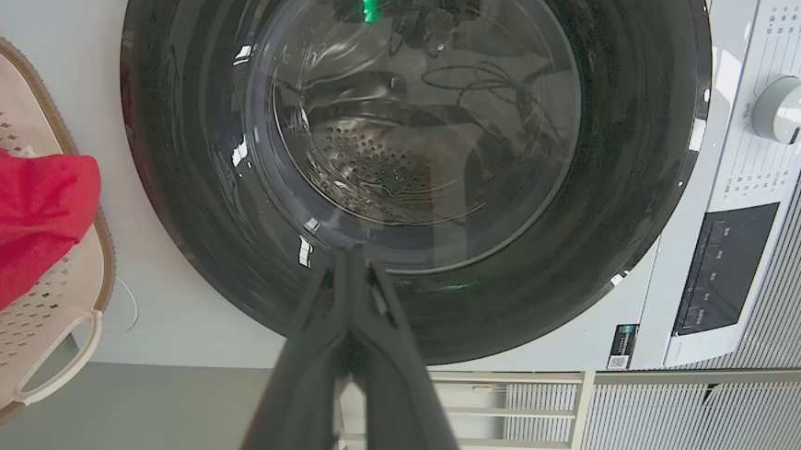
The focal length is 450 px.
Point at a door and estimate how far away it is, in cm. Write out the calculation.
Position in the image: (648, 163)
Opposite edges: (124, 112), (695, 112)
Apparent size = 695 - 124 = 571 px
True size ~ 44.0 cm
Depth = focal length * true size / apparent size = 450 * 44.0 / 571 = 34.7 cm
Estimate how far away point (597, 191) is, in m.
0.363
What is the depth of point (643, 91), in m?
0.318
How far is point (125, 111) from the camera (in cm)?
37.6
